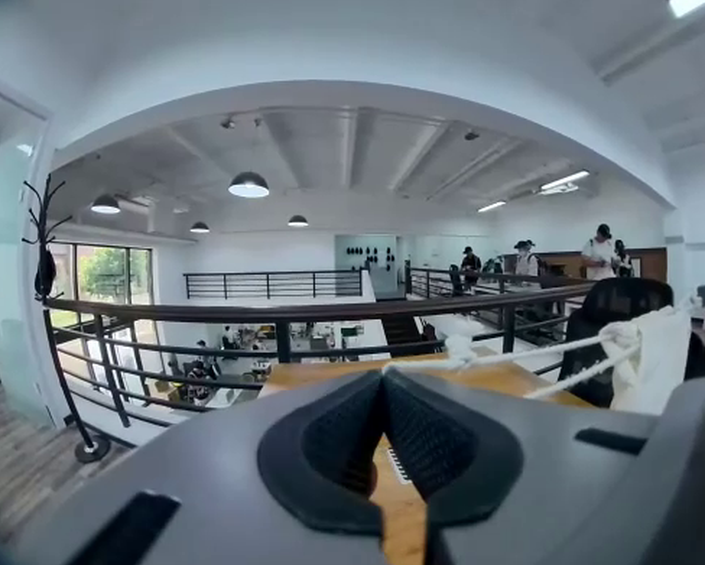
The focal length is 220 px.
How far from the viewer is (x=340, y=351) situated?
1.050 meters

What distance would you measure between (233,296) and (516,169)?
334.63 inches

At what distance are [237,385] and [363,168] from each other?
5363 mm

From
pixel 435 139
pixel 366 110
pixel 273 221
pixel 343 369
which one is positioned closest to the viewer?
pixel 343 369

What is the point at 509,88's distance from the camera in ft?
2.979

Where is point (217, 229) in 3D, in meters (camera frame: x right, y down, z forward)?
(-4.096, -1.537, 6.019)

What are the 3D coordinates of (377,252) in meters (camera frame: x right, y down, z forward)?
(0.788, -0.960, 6.772)

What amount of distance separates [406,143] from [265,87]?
381.9 centimetres

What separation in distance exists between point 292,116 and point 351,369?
3887mm

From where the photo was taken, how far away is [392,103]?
1.015 meters

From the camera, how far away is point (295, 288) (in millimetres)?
6573

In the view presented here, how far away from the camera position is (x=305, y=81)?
0.857 m

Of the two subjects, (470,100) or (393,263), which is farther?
(393,263)

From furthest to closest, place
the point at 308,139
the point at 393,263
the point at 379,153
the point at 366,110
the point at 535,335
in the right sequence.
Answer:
the point at 393,263, the point at 379,153, the point at 308,139, the point at 366,110, the point at 535,335

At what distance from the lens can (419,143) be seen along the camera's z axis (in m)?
3.709

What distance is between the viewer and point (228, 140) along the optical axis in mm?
3330

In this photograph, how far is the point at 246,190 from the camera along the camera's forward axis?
246.7cm

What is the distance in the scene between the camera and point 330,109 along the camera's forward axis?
288.4 centimetres

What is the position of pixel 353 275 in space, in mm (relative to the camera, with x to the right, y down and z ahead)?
(16, -222, 6705)

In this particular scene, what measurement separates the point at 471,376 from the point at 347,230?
236.46 inches

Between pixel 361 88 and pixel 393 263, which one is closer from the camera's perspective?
pixel 361 88

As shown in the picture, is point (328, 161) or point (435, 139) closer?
point (435, 139)

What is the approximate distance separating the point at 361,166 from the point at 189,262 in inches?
229.47
